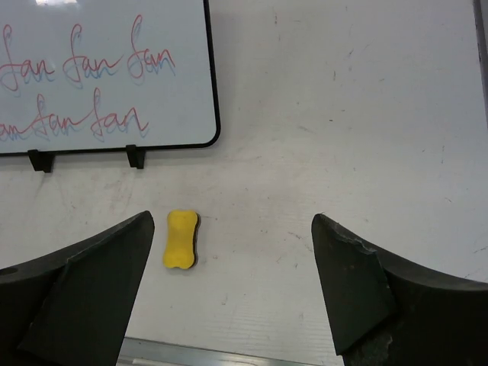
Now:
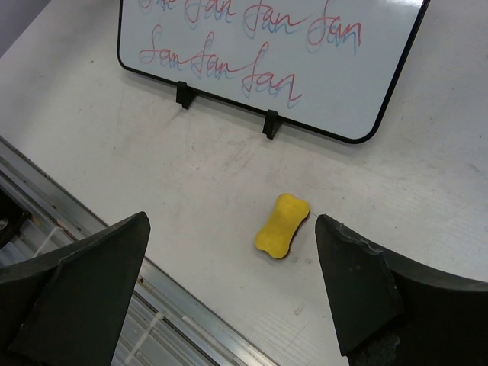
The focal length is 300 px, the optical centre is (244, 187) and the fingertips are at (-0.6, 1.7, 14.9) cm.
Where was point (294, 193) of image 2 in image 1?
[181, 206]
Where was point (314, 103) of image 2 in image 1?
[162, 125]
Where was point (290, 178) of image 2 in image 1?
[172, 195]
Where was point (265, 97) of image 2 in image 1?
[119, 136]
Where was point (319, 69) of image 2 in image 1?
[153, 96]
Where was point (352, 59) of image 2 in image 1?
[174, 78]
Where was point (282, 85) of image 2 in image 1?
[128, 120]
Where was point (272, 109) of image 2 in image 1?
[129, 143]
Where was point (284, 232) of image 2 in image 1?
[185, 243]
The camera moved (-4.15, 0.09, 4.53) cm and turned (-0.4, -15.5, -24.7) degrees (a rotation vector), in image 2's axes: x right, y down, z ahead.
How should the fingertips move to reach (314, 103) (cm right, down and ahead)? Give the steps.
Match in image 1: (162, 125)
Lens distortion: small
Corrected for the turn = (162, 125) rotated by (0.4, 15.5, 24.7) degrees = (275, 113)
Shift in x = 275 - 314 = -39 px
Pixels from centre = 275 - 244 = 31 px
Depth = (focal length · move right - pixels from centre · move ahead) / shift = (300 · (-4.15) - 31 · 4.53) / (-39) = (-1245 - 140.43) / (-39) = -1385.43 / (-39) = 35.5 cm
Right of the camera = (x - centre x) · depth / focal length = (314 - 244) · 35.5 / 300 = 8.3 cm
Down from the camera = (y - centre y) · depth / focal length = (103 - 187) · 35.5 / 300 = -9.9 cm
From the fingertips = (right, down, depth) - fingertips = (8.3, -9.9, 35.5) - (-0.6, 1.7, 14.9) = (8.9, -11.6, 20.6) cm
If I closed now, would that point be between the fingertips? no
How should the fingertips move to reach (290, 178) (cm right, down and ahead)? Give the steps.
Match in image 1: (172, 195)
Lens distortion: small
Corrected for the turn = (172, 195) rotated by (0.4, 15.5, 24.7) degrees = (256, 180)
Shift in x = 256 - 290 = -34 px
Pixels from centre = 256 - 244 = 12 px
Depth = (focal length · move right - pixels from centre · move ahead) / shift = (300 · (-4.15) - 12 · 4.53) / (-34) = (-1245 - 54.36) / (-34) = -1299.36 / (-34) = 38.2 cm
Right of the camera = (x - centre x) · depth / focal length = (290 - 244) · 38.2 / 300 = 5.9 cm
Down from the camera = (y - centre y) · depth / focal length = (178 - 187) · 38.2 / 300 = -1.1 cm
From the fingertips = (right, down, depth) - fingertips = (5.9, -1.1, 38.2) - (-0.6, 1.7, 14.9) = (6.5, -2.8, 23.3) cm
If I closed now, would that point be between the fingertips? no
